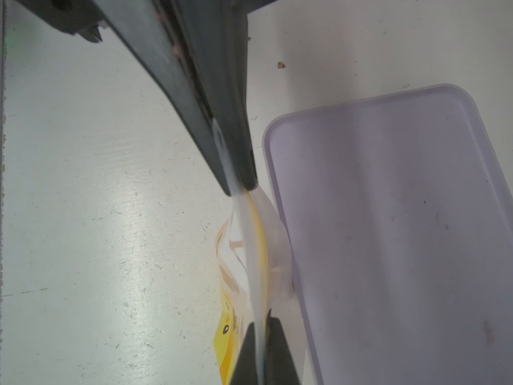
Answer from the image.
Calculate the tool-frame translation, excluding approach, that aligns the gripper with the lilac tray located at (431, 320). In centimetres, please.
Move the gripper 20.7 centimetres to the right and 14.6 centimetres down.
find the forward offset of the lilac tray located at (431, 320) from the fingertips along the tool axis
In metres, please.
0.119 metres in the pointing direction.
